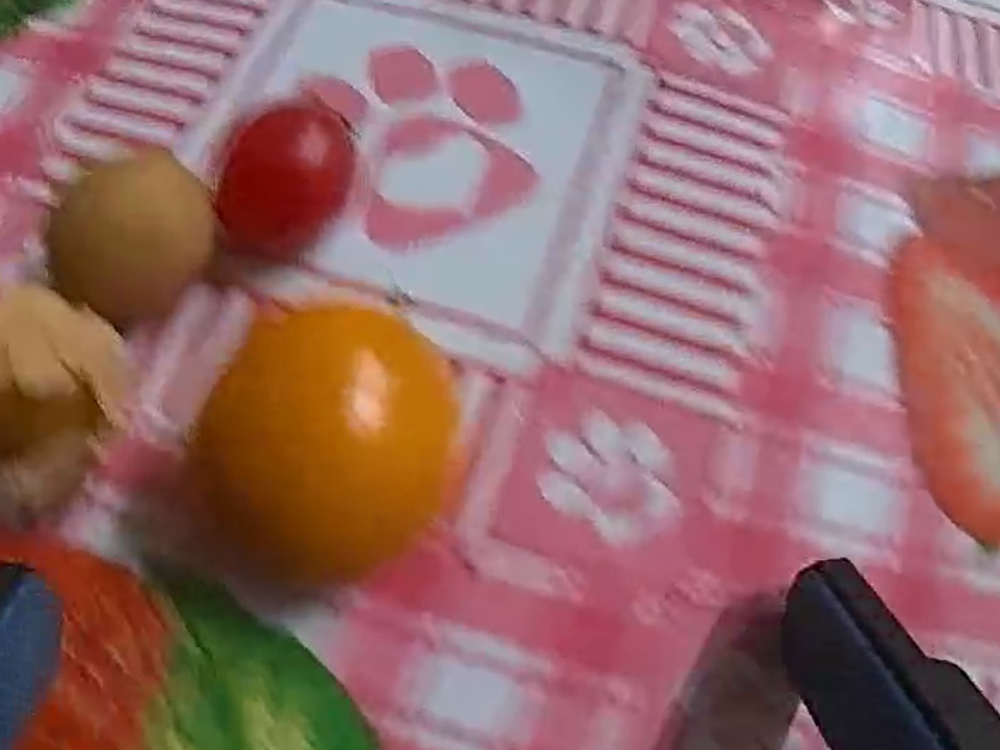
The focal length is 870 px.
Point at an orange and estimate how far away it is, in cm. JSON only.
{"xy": [331, 441], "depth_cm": 9.5}
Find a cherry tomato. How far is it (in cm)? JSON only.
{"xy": [284, 179], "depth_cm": 12.6}
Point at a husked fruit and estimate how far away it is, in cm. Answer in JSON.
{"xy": [26, 405], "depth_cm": 10.5}
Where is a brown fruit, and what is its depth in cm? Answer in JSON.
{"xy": [131, 235], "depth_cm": 11.8}
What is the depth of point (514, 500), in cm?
12.0
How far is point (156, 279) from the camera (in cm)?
12.0
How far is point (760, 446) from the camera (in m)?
0.12
